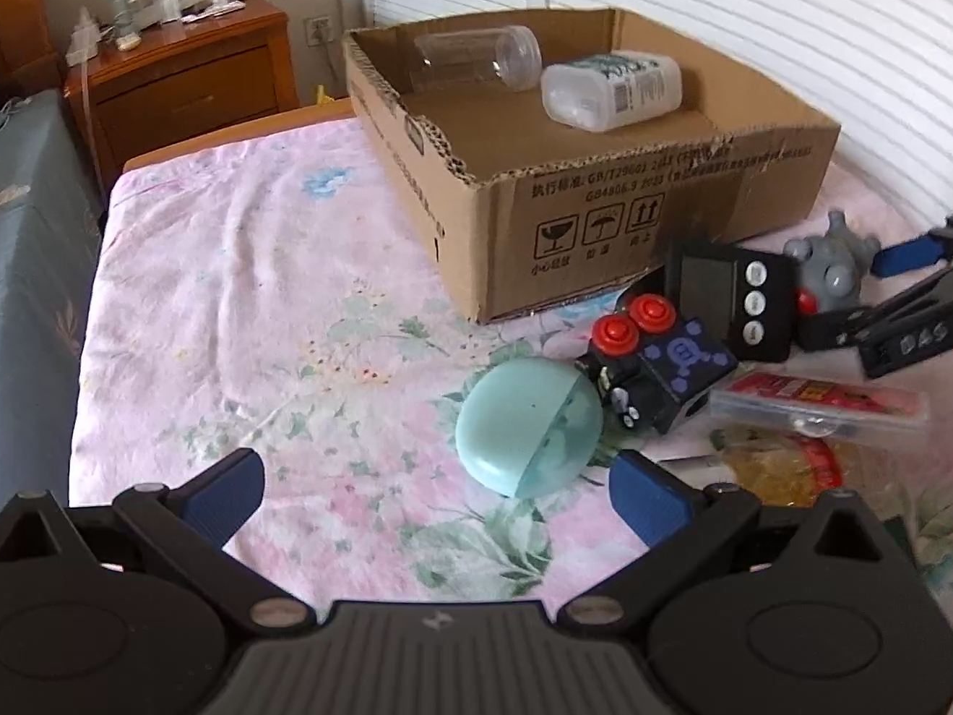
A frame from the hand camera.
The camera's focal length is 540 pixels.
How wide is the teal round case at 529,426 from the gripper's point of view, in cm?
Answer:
5.0 centimeters
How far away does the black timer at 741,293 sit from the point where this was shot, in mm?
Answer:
221 millimeters
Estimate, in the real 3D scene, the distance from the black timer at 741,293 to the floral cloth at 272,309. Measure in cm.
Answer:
22.3 centimeters
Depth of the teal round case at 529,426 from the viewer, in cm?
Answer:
18.2 centimeters
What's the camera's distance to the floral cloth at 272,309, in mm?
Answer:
255 millimeters
